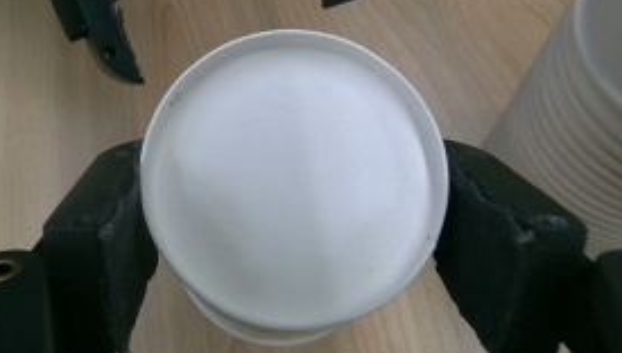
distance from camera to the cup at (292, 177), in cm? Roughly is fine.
8
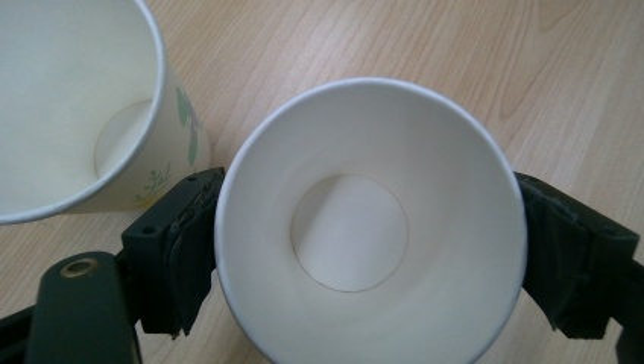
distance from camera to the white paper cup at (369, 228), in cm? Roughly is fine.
14
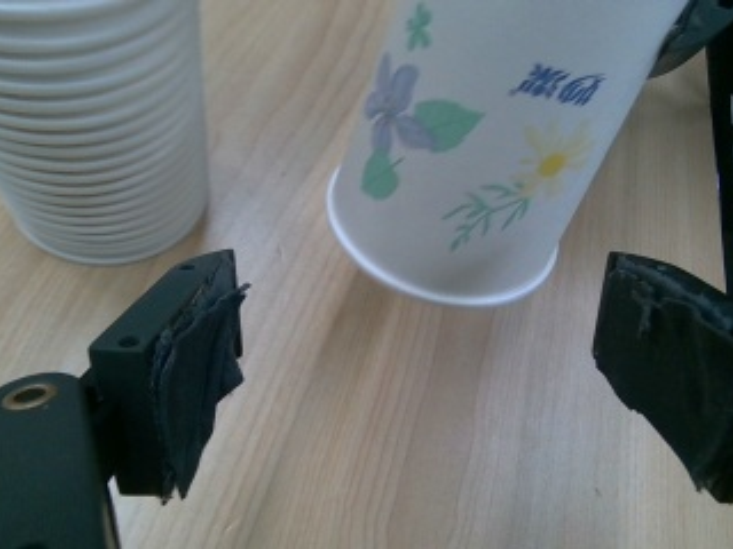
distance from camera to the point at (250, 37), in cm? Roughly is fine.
26
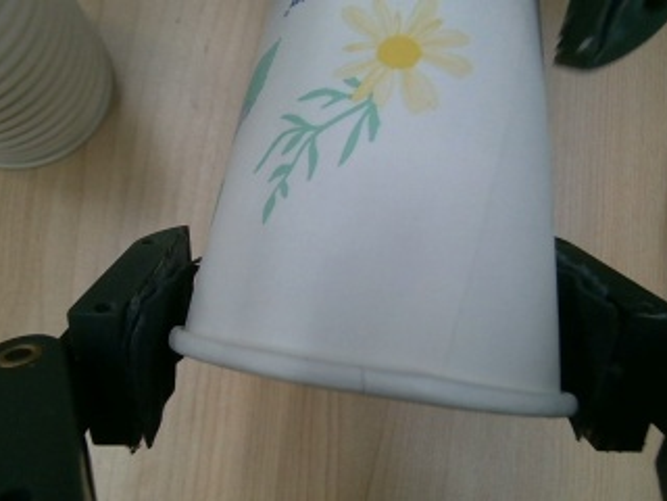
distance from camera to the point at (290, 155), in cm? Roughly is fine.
7
